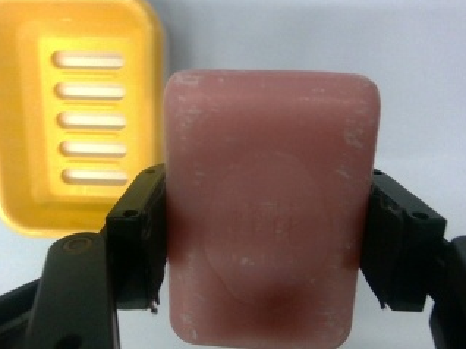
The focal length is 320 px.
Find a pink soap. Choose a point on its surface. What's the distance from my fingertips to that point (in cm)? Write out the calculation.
Where the fingertips would meet: at (251, 197), depth ≈ 11.2 cm
Pink soap: at (271, 131), depth ≈ 7.7 cm
Ahead = object depth − fingertip depth = 7.7 − 11.2 = -3.5 cm
Right of the fingertips ≈ 0.2 cm
Down from the fingertips ≈ -1.9 cm
Straight-line distance = √(ahead² + right² + down²) = √((-3.5)² + 0.2² + (-1.9)²) = 4.0 cm
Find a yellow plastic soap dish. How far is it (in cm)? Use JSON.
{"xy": [68, 50], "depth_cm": 18.0}
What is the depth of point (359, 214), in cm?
8.4
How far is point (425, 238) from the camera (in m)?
0.072
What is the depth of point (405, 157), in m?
0.203
